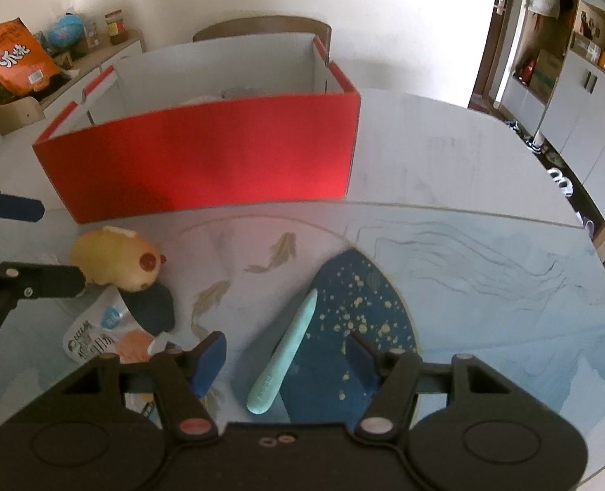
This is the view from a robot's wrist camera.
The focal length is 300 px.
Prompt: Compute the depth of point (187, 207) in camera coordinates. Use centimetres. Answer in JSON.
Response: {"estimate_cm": 27.3}

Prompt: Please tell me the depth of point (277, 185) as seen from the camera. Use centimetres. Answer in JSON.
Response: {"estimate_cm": 26.6}

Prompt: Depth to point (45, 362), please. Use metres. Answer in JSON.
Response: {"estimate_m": 0.171}

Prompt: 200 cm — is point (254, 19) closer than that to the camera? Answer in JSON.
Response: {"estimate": true}

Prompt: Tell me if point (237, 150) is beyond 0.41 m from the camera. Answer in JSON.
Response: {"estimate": false}

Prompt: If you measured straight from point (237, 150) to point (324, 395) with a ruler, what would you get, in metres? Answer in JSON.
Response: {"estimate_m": 0.188}

